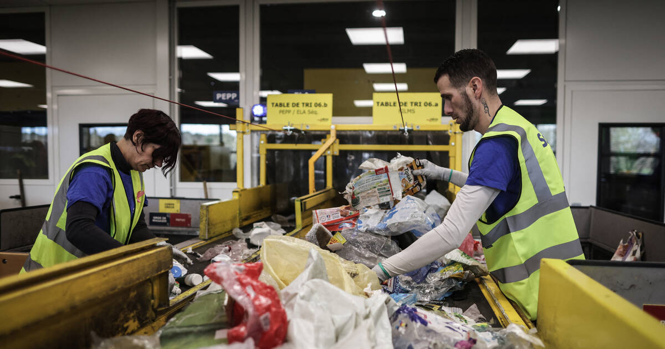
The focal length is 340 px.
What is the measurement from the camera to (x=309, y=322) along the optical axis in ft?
2.82

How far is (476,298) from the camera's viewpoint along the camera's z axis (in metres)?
1.68

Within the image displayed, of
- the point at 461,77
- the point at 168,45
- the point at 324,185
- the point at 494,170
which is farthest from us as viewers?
the point at 168,45

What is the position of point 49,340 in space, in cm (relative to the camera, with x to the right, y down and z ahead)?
(-65, 38, 78)

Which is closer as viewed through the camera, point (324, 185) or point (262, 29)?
point (324, 185)

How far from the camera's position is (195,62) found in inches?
212

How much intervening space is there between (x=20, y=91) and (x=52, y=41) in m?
1.13

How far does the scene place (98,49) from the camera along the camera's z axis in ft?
17.5

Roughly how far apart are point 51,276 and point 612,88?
5.98 meters

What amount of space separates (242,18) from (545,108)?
4.57 meters

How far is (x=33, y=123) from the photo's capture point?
5574mm

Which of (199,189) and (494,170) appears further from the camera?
(199,189)

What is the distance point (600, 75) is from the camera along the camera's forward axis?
4609 mm

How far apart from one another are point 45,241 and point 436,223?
197cm

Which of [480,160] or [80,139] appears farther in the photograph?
[80,139]

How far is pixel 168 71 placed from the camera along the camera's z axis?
5.16m

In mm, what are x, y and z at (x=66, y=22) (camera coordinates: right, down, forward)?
(-4177, -2391, 5363)

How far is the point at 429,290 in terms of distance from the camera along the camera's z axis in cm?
166

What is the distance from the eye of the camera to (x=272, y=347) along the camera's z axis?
2.69 ft

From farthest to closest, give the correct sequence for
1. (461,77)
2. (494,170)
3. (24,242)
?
1. (24,242)
2. (461,77)
3. (494,170)

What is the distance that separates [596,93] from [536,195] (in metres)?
4.40

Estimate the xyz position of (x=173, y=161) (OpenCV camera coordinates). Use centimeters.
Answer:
(-83, -7, 178)

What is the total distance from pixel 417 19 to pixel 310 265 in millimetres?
4959
